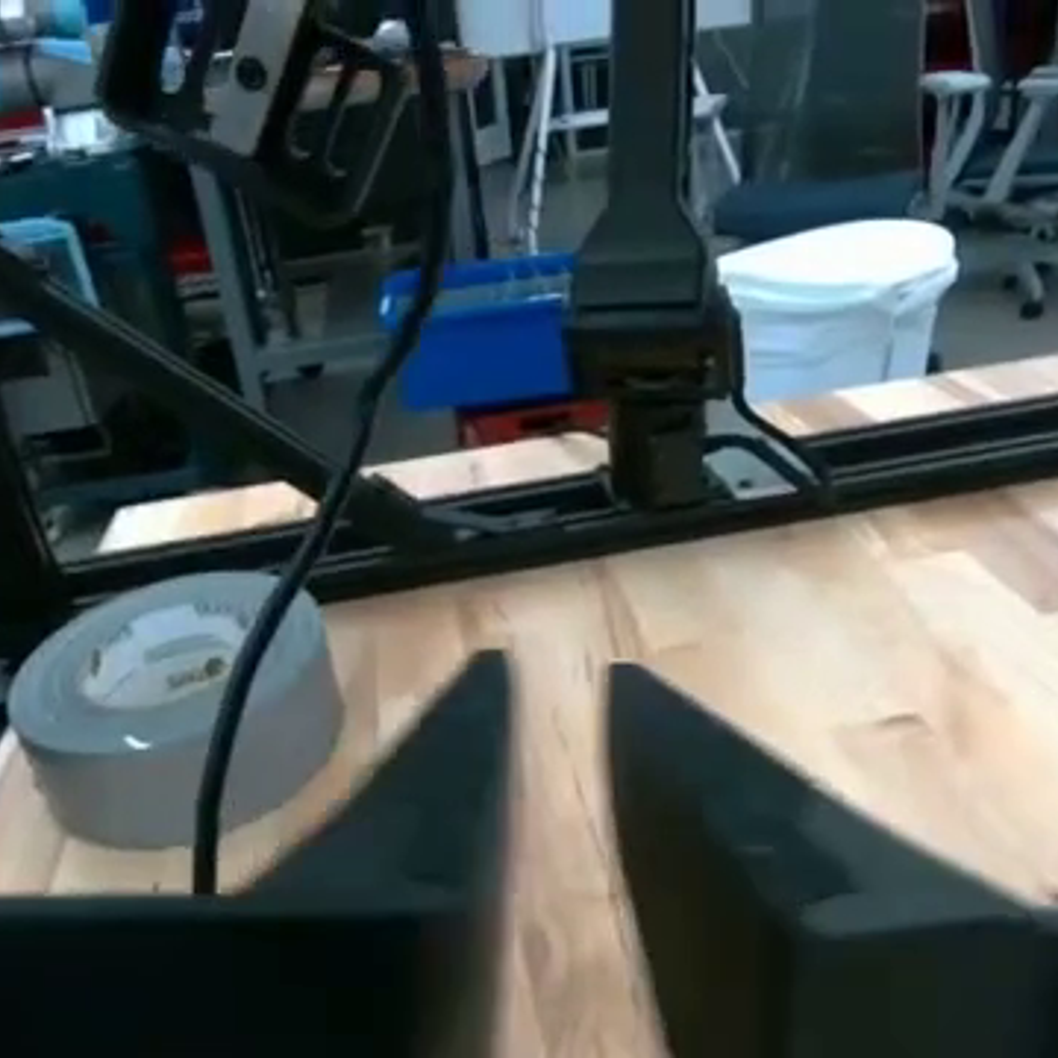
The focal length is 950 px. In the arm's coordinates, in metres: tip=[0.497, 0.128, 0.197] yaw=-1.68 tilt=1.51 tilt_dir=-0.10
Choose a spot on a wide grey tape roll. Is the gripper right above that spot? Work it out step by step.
Wide grey tape roll: pixel (119, 686)
Spot straight below the gripper: below the image
Gap right in the image ≈ -0.193 m
Gap up in the image ≈ 0.259 m
Image right, in the arm's axes = (cos(yaw), sin(yaw)) = (cos(-1.68), sin(-1.68)) = (-0.109, -0.994)
Image up, in the arm's axes = (-sin(yaw), cos(yaw)) = (0.994, -0.109)
Move = gap right × image right + gap up × image up = -0.193 × (-0.109, -0.994) + 0.259 × (0.994, -0.109) = (0.278, 0.164) m
New position = tip + move = (0.497, 0.128) + (0.278, 0.164) = (0.775, 0.292) m
Length of the move = √(0.278² + 0.164²) = 0.323 m
Lined up (within 0.02 m)? 0.323 ≥ 0.02, so no
